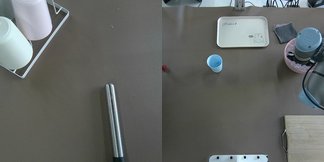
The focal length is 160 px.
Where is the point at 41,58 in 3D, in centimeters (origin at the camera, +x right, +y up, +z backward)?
(-10.5, 6.1, -41.5)

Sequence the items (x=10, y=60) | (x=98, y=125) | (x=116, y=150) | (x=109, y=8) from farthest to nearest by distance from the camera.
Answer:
1. (x=109, y=8)
2. (x=98, y=125)
3. (x=116, y=150)
4. (x=10, y=60)

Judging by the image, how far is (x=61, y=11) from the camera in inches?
17.73

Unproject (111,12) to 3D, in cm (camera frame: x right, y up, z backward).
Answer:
(9.0, 20.0, -46.7)

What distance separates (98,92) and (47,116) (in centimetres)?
14.3

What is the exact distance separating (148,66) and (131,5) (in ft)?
0.639

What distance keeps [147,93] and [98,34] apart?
20.7 centimetres

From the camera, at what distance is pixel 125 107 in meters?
0.405

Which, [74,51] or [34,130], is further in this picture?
[74,51]

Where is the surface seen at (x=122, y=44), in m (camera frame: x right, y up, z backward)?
(0.114, 0.103, -0.445)

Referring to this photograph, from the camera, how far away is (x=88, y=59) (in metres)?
0.426

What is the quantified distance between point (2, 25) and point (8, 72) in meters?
0.169

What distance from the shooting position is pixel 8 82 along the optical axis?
1.286ft

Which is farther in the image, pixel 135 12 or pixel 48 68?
pixel 135 12

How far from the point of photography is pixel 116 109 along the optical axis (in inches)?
15.16

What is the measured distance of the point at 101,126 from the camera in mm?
388

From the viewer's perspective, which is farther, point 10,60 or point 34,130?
point 34,130

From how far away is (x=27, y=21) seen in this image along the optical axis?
0.291 meters

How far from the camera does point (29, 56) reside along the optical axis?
1.040 ft

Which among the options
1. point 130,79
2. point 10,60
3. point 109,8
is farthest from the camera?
point 109,8

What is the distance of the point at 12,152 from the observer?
1.167ft

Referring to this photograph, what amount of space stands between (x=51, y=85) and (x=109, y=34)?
0.219m

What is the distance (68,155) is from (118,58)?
0.910 ft
